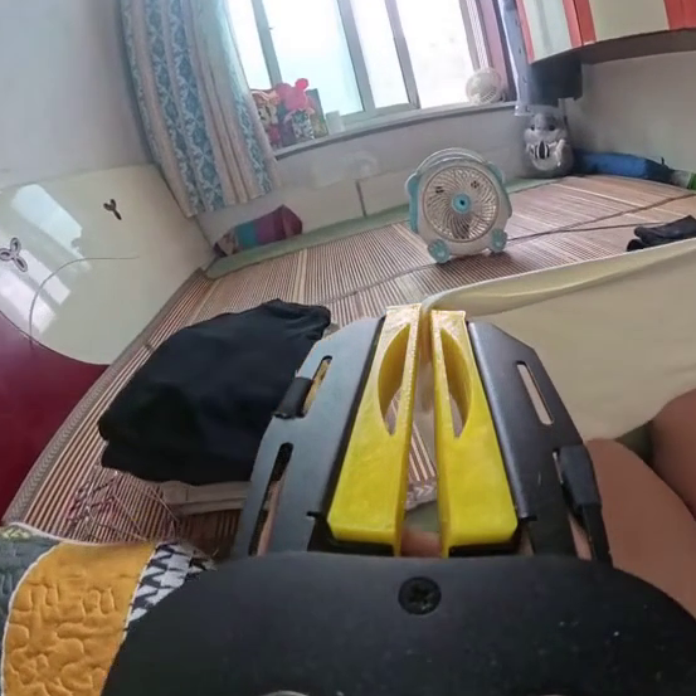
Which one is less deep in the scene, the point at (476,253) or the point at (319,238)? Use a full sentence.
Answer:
In the comparison between the point at (476,253) and the point at (319,238), the closer to the camera is the point at (476,253).
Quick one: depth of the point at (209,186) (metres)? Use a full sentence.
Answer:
The scene depth at the point at (209,186) is 1.75 metres.
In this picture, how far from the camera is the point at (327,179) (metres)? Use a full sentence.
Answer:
The point at (327,179) is at a depth of 1.84 metres.
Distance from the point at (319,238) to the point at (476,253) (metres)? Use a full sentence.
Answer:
From the point at (476,253) to the point at (319,238) it is 0.96 metres.
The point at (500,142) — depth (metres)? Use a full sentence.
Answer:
Measured from the camera, the point at (500,142) is 1.72 metres away.
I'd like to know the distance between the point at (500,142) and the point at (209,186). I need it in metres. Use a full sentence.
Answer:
The point at (500,142) and the point at (209,186) are 1.66 metres apart.
